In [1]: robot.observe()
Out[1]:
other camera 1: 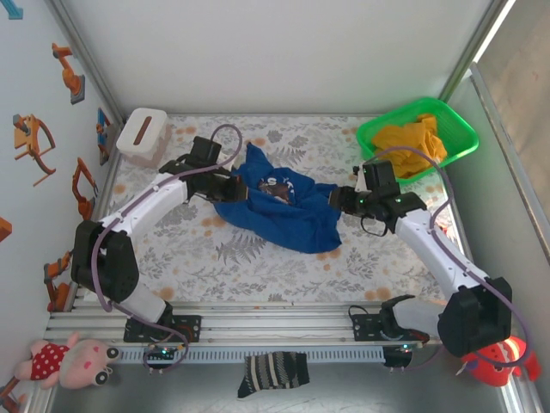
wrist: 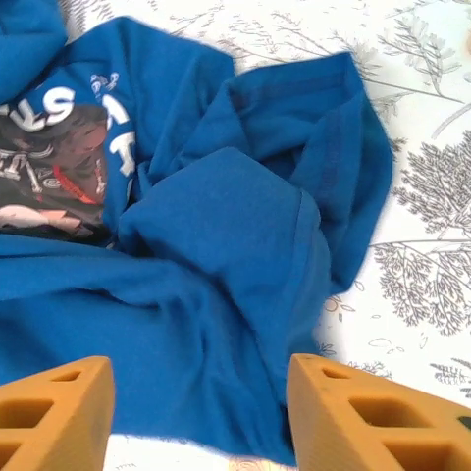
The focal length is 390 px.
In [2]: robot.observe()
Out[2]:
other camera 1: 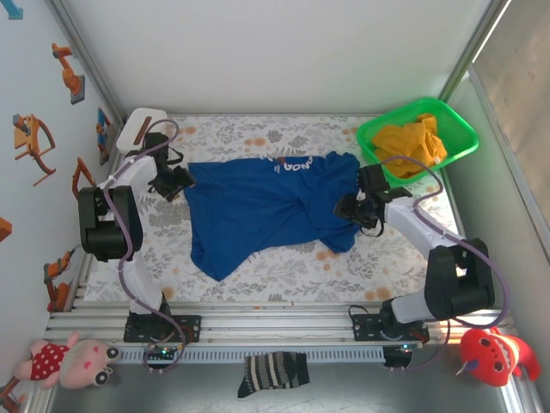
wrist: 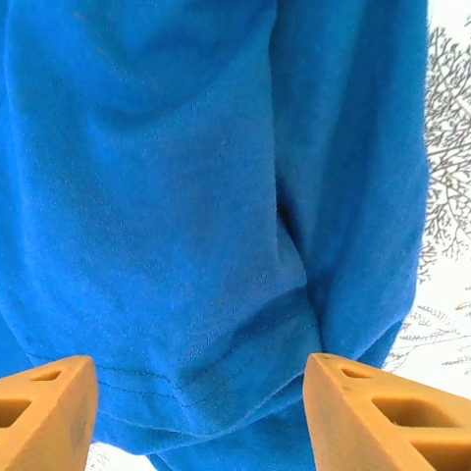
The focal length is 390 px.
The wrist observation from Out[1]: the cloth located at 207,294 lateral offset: 0.5 cm right
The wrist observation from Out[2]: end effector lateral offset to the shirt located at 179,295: 0.7 cm left
